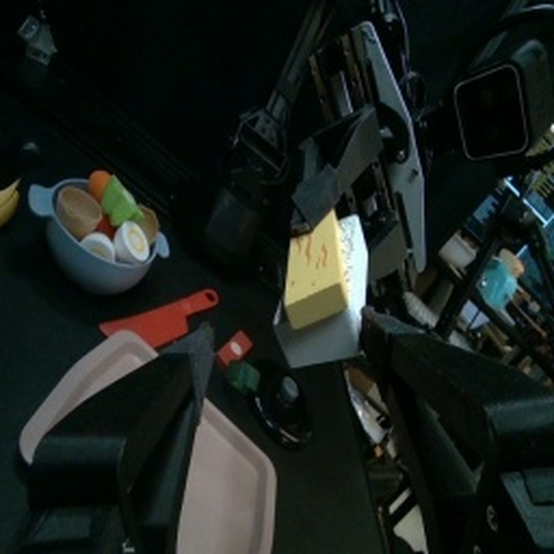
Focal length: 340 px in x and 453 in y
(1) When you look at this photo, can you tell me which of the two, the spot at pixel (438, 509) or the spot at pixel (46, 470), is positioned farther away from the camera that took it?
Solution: The spot at pixel (438, 509).
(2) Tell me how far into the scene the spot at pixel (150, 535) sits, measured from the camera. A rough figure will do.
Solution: About 0.10 m.
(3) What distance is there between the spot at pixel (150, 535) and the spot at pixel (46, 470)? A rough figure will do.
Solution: About 0.04 m.
